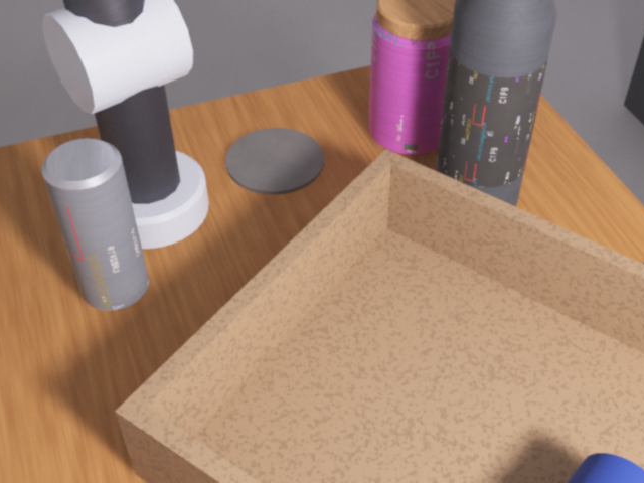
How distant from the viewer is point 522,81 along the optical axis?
64.0 cm

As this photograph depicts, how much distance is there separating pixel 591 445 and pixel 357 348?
0.585 feet

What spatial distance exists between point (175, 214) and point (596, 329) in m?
0.344

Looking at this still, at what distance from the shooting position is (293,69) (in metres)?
2.324

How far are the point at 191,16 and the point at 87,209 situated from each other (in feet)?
6.648

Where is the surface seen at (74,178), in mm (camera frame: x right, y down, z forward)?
(-165, -42, 584)

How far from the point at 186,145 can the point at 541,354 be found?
38.4 cm

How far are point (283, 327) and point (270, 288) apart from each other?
2.19 inches

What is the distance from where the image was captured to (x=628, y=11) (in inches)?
99.43

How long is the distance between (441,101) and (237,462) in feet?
1.196

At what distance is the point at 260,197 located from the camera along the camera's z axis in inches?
30.17

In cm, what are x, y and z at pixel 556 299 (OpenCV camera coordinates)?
(18.1, 4.5, 65.8)

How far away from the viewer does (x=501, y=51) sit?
61.9 cm

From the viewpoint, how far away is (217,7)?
2545mm

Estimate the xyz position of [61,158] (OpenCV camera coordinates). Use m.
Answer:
(-0.178, -0.057, 0.599)

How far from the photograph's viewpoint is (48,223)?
746 millimetres

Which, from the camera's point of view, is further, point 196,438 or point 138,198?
point 138,198

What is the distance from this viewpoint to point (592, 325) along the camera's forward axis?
0.651 metres

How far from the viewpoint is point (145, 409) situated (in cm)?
52.4
